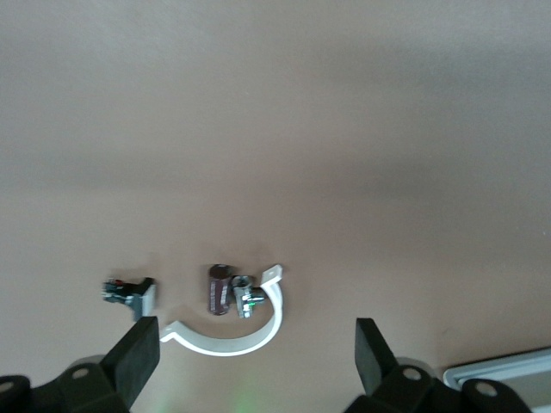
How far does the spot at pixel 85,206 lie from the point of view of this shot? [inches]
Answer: Somewhere near 15.1 in.
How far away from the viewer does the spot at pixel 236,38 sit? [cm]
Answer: It's 30.3 cm away.
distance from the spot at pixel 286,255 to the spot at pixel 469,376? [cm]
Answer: Roughly 34.8 cm in a straight line.
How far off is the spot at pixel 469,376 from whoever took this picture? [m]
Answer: It's roughly 0.497 m from the lens.
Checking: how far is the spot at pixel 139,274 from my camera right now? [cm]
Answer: Looks like 42.8 cm.
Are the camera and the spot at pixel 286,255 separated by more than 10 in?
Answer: yep
